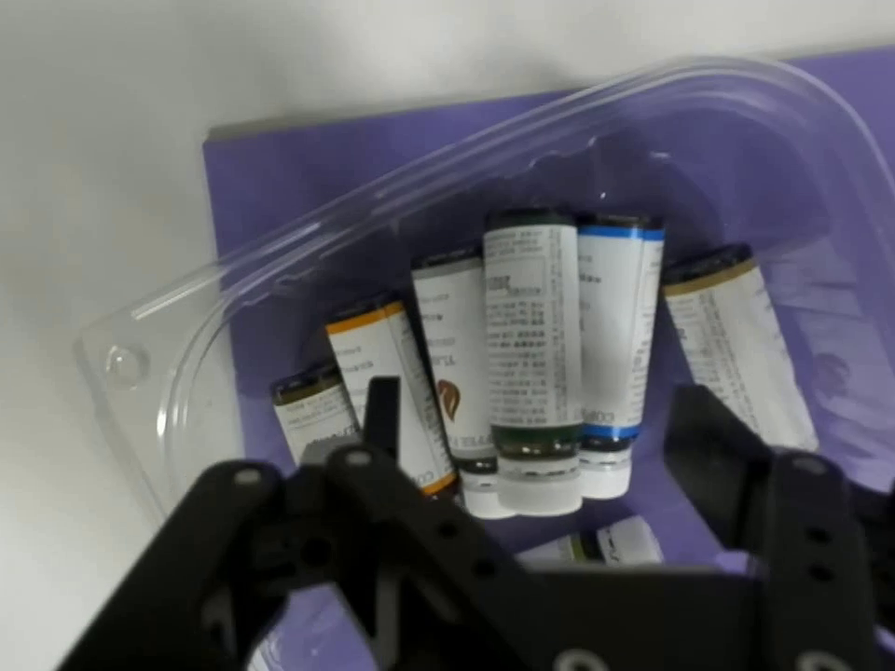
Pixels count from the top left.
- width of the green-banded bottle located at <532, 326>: 1.0 in.
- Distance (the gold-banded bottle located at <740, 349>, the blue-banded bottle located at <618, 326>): 1.2 in.
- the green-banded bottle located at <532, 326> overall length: 3.3 in.
